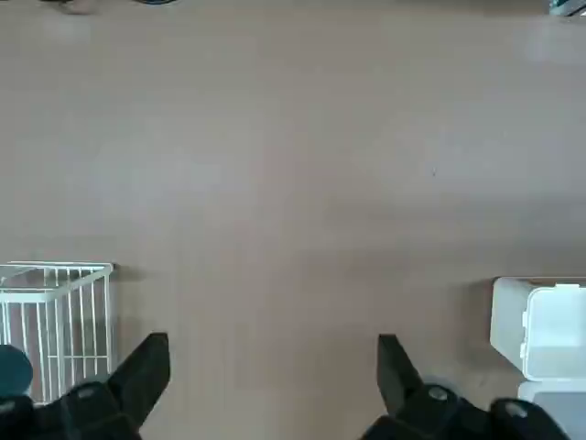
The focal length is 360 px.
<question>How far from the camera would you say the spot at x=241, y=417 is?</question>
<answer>It's about 65.1 centimeters away.</answer>
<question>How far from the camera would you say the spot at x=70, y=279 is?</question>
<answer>It's about 61.2 centimeters away.</answer>
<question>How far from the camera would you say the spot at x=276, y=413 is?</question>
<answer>It's about 65.2 centimeters away.</answer>
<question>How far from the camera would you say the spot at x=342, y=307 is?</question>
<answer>It's about 63.6 centimeters away.</answer>
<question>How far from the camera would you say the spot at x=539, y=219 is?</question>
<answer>It's about 63.0 centimeters away.</answer>
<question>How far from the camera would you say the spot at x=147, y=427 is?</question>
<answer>It's about 64.7 centimeters away.</answer>
